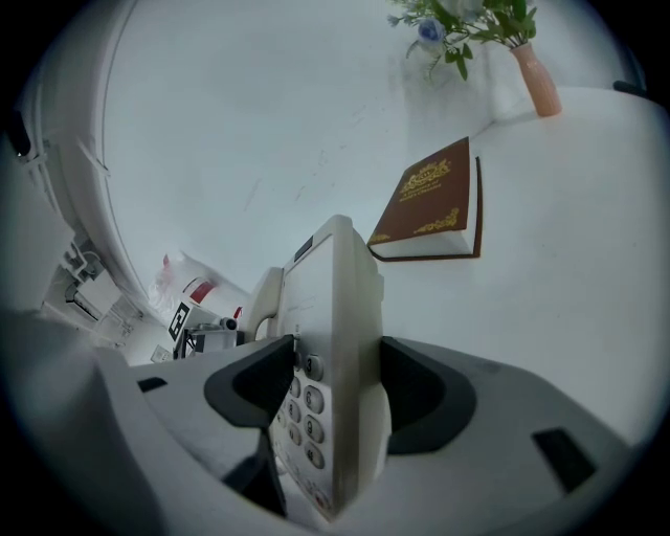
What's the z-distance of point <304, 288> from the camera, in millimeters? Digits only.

108

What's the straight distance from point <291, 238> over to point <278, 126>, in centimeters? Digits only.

31.3

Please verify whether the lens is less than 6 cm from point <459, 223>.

no

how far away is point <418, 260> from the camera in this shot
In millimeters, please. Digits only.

213

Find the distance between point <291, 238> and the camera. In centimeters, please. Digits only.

49.2

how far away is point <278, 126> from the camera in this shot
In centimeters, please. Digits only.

28.4

